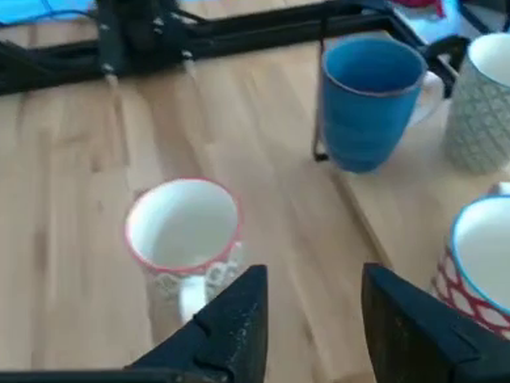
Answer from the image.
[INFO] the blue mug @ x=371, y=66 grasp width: 10.9 cm
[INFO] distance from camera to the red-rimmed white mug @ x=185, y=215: 34.3 cm
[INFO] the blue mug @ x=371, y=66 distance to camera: 38.5 cm
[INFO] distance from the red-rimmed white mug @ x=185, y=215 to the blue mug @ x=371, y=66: 21.3 cm
